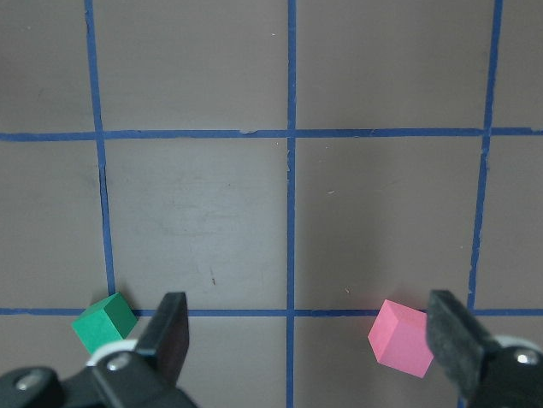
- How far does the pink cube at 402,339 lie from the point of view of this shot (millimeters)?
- 466 mm, roughly.
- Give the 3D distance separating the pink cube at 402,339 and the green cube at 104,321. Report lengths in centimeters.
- approx 35.4 cm
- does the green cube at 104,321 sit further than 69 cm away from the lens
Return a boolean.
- false
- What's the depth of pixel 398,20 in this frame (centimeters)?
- Its depth is about 46.4 cm.
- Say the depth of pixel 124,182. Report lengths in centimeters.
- The depth is 50.9 cm.
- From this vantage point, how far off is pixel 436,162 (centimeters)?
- 49.3 cm.
